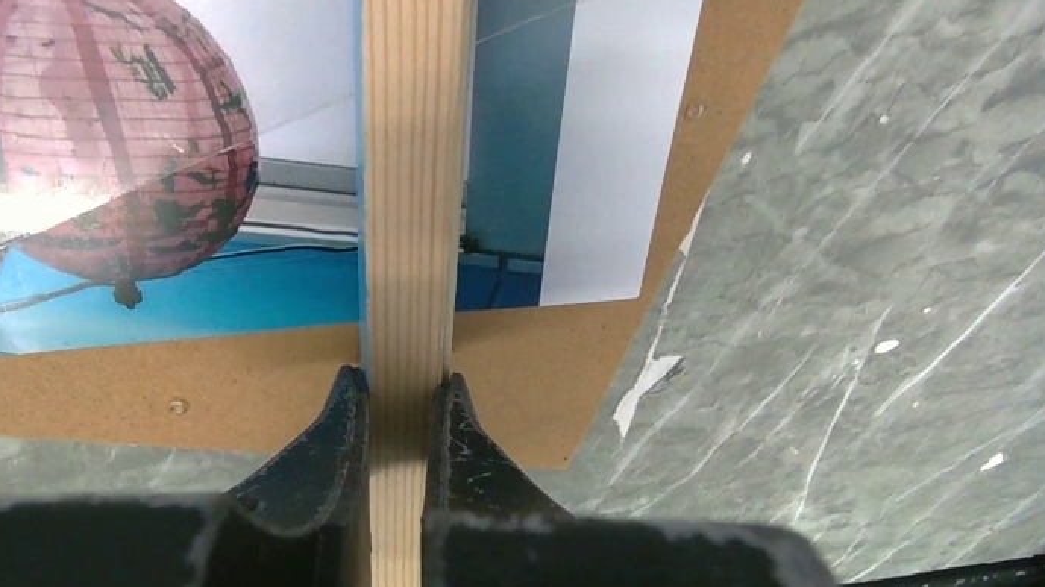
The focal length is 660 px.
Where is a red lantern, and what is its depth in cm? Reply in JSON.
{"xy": [91, 67], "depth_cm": 11.5}
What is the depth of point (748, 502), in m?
0.239
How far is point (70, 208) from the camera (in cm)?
12.7
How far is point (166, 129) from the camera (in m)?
0.123
